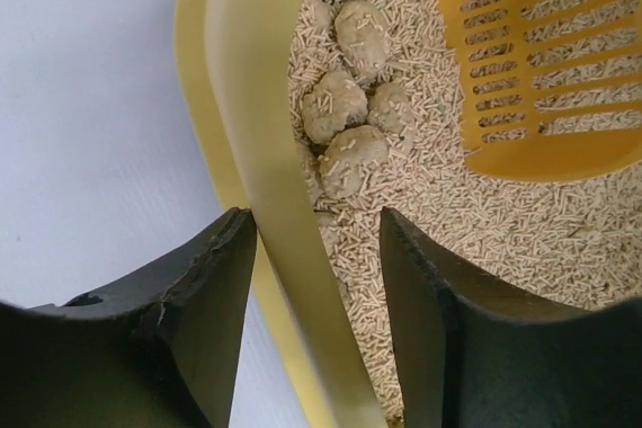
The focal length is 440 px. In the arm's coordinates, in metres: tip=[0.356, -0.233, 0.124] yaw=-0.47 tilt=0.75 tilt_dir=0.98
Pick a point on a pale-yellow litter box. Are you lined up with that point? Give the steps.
Pale-yellow litter box: pixel (589, 242)
Where the gripper would land if lowered straight down: (316, 215)
Error right in the image ~ 0.163 m
Error up in the image ~ -0.040 m
Image right, in the arm's axes = (cos(yaw), sin(yaw)) = (cos(-0.47), sin(-0.47)) = (0.892, -0.453)
Image up, in the arm's axes = (-sin(yaw), cos(yaw)) = (0.453, 0.892)
Move = error right * image right + error up * image up = 0.163 * (0.892, -0.453) + (-0.040) * (0.453, 0.892) = (0.127, -0.110) m
New position = tip + move = (0.356, -0.233) + (0.127, -0.110) = (0.483, -0.343) m
Distance to move = sqrt(0.127**2 + (-0.110)**2) = 0.168 m
Lined up (within 0.02 m)? 0.168 >= 0.02, so no
